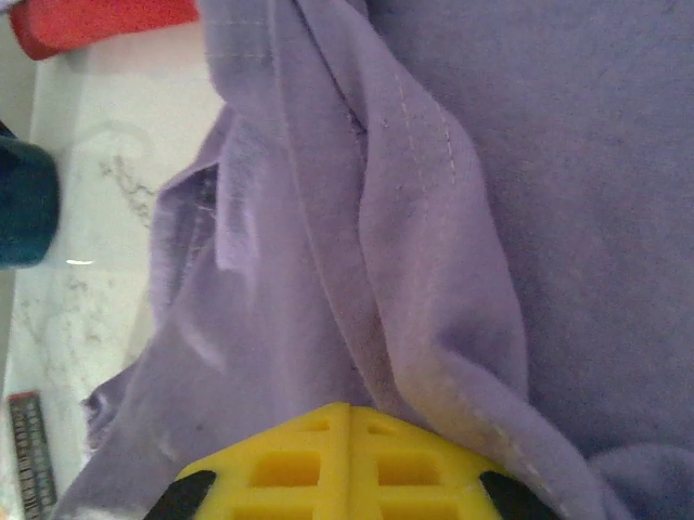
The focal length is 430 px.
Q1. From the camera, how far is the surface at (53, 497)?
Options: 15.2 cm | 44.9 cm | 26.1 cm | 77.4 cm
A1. 26.1 cm

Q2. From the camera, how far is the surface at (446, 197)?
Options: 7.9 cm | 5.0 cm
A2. 7.9 cm

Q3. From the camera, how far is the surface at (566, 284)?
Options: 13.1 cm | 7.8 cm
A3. 7.8 cm

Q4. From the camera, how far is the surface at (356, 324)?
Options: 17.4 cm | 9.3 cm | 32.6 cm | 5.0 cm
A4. 9.3 cm

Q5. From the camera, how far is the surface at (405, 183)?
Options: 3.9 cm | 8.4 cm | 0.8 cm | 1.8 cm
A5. 8.4 cm

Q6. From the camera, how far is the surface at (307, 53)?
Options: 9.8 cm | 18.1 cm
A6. 9.8 cm

